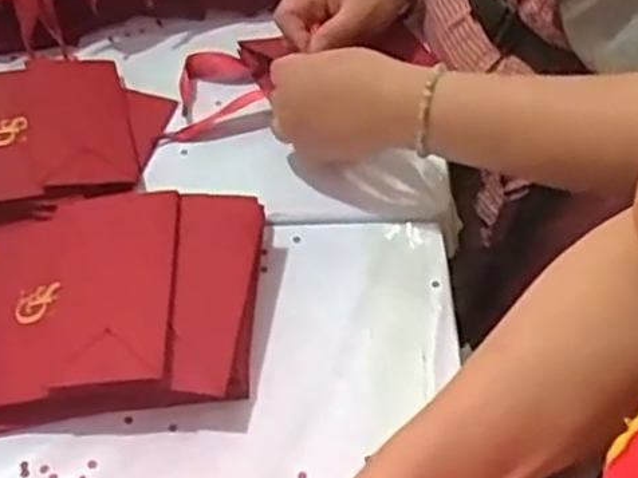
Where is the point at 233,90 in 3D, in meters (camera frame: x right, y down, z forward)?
(-0.067, -0.117, 0.675)

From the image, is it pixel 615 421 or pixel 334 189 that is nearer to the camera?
pixel 615 421

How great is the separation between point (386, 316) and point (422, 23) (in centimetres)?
28.8

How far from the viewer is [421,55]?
0.704 meters

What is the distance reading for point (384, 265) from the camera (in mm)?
571

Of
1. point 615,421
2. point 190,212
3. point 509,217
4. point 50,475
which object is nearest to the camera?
point 615,421

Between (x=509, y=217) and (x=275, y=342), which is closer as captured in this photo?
(x=275, y=342)

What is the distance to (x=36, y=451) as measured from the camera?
1.618 ft

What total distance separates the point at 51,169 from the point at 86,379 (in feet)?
0.616

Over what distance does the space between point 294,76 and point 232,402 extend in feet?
0.692

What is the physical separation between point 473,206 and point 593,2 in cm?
19.5

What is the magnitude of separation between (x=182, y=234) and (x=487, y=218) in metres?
0.265

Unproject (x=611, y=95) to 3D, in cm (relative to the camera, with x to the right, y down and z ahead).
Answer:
(16.6, -8.1, 49.1)

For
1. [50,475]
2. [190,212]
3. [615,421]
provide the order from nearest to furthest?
[615,421] → [50,475] → [190,212]

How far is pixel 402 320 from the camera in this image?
54.1cm

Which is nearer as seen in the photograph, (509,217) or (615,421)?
(615,421)

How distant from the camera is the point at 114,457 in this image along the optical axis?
490 mm

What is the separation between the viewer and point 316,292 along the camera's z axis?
1.810ft

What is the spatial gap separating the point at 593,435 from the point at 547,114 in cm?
22.1

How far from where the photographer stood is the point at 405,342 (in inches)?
21.02

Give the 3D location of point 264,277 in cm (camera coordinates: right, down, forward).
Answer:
(-3.6, 2.6, 57.2)

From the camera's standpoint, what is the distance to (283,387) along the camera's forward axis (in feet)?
1.660

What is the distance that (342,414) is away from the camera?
0.501 metres
